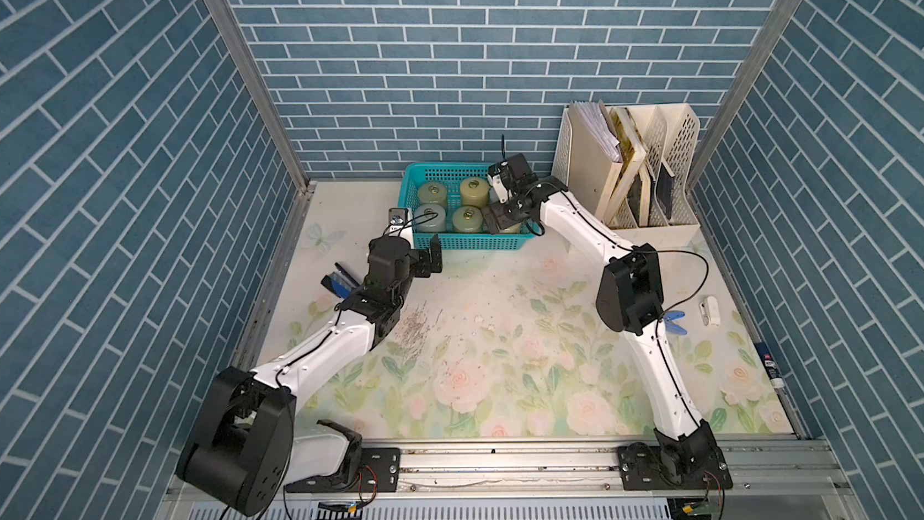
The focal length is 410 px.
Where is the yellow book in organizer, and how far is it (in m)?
(627, 152), 0.944 m
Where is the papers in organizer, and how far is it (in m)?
(593, 116), 0.963 m
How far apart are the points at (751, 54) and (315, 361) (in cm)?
109.6
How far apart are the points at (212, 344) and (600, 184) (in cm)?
89.9
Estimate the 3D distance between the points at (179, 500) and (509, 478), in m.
0.592
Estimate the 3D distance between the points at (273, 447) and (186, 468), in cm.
9.5
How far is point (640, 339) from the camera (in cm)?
64.3
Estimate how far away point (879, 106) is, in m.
0.677
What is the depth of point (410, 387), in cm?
85.2
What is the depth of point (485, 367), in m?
0.881
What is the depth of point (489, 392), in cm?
85.0
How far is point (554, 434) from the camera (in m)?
0.802
